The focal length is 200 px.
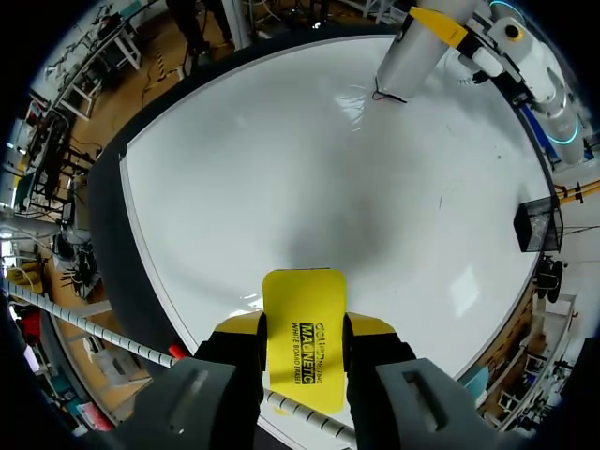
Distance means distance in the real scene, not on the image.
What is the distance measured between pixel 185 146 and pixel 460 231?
0.36 m

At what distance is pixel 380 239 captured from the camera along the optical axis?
7.43 inches

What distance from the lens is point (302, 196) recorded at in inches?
7.54

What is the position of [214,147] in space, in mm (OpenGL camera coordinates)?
(-104, 94, -196)

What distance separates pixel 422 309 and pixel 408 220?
103mm

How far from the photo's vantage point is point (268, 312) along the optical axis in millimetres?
103

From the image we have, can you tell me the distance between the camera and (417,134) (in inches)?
7.99

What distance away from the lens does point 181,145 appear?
0.643ft

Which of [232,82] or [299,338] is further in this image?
[232,82]

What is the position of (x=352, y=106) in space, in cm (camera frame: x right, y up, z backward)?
(5.9, 15.1, -20.4)

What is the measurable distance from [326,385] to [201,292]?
153 mm

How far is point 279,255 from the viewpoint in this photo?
0.608 feet

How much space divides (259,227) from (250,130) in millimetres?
111

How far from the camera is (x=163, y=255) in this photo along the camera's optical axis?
18.3 centimetres

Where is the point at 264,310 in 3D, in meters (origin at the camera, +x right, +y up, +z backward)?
(-0.023, -0.046, -0.103)

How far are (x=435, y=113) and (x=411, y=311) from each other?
27.5cm

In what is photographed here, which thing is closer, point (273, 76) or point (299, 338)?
point (299, 338)

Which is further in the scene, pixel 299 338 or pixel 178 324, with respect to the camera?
pixel 178 324

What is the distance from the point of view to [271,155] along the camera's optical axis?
0.20 meters

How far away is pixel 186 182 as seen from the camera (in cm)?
19.1

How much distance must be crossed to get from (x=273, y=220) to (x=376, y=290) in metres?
0.12

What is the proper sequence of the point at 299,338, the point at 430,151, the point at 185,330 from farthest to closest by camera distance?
the point at 430,151, the point at 185,330, the point at 299,338

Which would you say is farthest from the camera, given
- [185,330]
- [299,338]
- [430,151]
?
[430,151]
